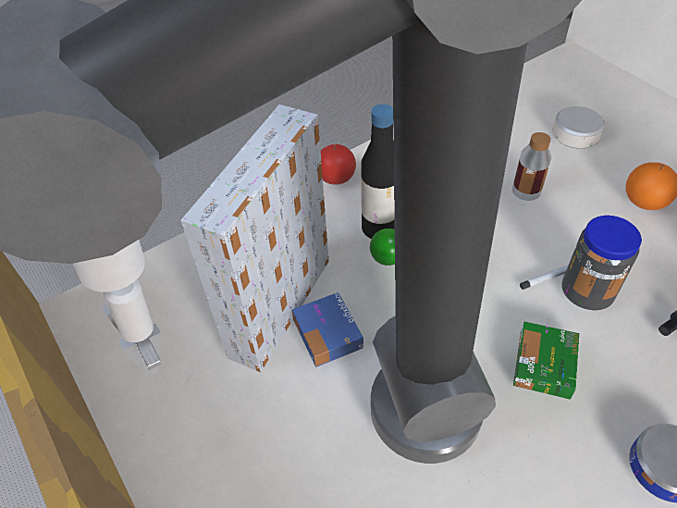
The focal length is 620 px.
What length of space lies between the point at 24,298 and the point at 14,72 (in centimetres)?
56.6

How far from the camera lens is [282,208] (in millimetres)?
741

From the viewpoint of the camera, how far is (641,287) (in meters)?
0.91

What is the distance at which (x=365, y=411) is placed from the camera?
80.3 centimetres

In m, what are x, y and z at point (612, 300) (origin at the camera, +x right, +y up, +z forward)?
(0.388, -0.065, 0.876)

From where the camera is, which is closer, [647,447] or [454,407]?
[454,407]

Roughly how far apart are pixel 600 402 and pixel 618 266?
17.8 cm

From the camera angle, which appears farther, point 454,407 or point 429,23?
point 454,407

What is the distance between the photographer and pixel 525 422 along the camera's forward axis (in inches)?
30.93

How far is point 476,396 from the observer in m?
0.66

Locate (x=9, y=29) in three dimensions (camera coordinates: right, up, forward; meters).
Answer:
(-0.182, 0.124, 0.342)

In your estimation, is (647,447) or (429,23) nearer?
(429,23)

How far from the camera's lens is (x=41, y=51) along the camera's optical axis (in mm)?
327

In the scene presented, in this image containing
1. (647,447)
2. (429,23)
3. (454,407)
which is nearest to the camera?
(429,23)

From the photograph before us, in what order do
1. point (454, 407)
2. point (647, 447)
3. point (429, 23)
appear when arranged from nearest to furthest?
1. point (429, 23)
2. point (454, 407)
3. point (647, 447)

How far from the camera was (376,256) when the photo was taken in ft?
3.04

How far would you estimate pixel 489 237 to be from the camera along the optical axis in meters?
0.50

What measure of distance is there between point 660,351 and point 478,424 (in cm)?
29.5

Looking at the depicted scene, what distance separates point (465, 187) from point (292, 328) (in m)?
0.51

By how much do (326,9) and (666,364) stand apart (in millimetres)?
737

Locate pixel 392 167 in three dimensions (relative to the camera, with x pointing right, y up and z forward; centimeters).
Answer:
(7.7, 12.3, 88.2)

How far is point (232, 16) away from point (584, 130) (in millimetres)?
925

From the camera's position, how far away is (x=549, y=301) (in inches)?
35.57
